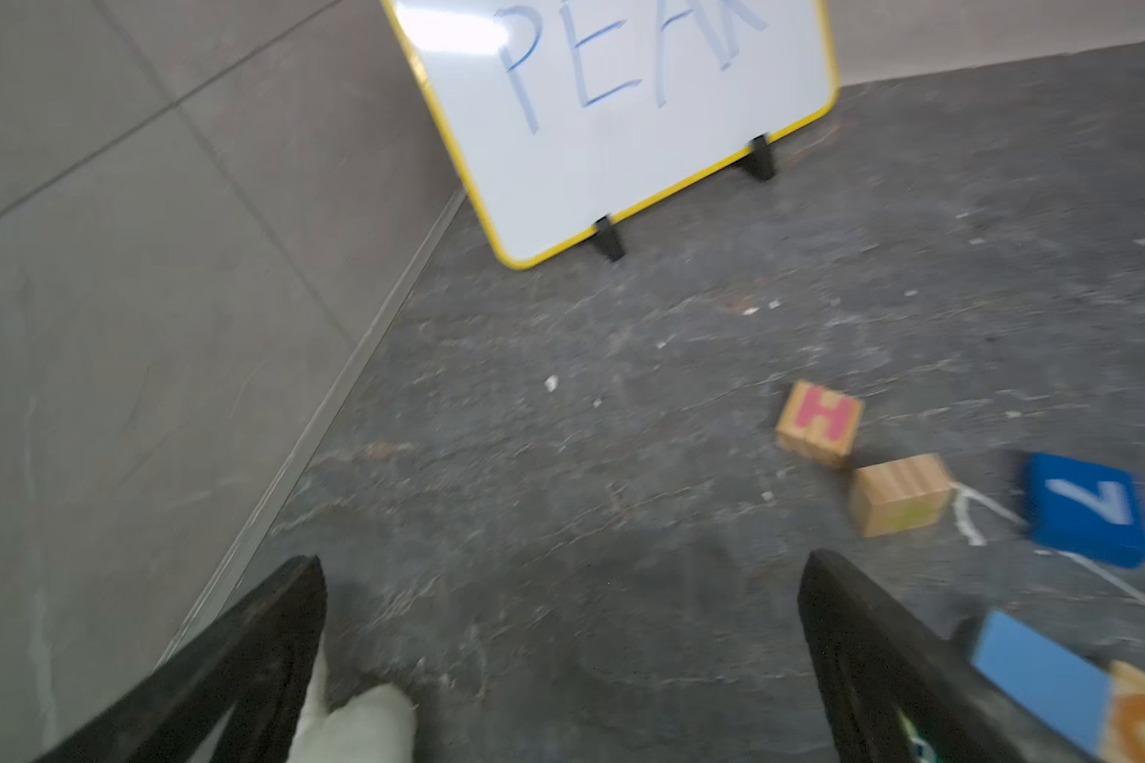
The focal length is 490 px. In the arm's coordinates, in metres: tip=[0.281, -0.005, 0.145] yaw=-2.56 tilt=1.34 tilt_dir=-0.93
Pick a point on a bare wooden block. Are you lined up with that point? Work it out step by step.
Bare wooden block: at (819, 420)
Spot straight below the gripper: (648, 744)
Gap right in the image ≈ 0.097 m
Gap up in the image ≈ 0.104 m
Image right, in the arm's axes = (cos(yaw), sin(yaw)) = (cos(-2.56), sin(-2.56)) = (-0.836, -0.549)
Image up, in the arm's axes = (-sin(yaw), cos(yaw)) = (0.549, -0.836)
Move = gap right · image right + gap up · image up = 0.097 · (-0.836, -0.549) + 0.104 · (0.549, -0.836) = (-0.024, -0.140) m
Goal = tip + move = (0.281, -0.005) + (-0.024, -0.140) = (0.257, -0.145) m
Distance to move = √((-0.024)² + (-0.140)²) = 0.142 m
Lined up (within 0.02 m)? 0.142 ≥ 0.02, so no
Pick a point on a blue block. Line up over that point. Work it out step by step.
Blue block: at (1083, 500)
Spot straight below the gripper: (648, 744)
Gap right in the image ≈ 0.172 m
Gap up in the image ≈ 0.057 m
Image right, in the arm's axes = (cos(yaw), sin(yaw)) = (cos(-2.56), sin(-2.56)) = (-0.836, -0.549)
Image up, in the arm's axes = (-sin(yaw), cos(yaw)) = (0.549, -0.836)
Move = gap right · image right + gap up · image up = 0.172 · (-0.836, -0.549) + 0.057 · (0.549, -0.836) = (-0.112, -0.142) m
Goal = tip + move = (0.281, -0.005) + (-0.112, -0.142) = (0.169, -0.147) m
Distance to move = √((-0.112)² + (-0.142)²) = 0.181 m
Lined up to begin with (within 0.02 m)? 0.181 ≥ 0.02, so no
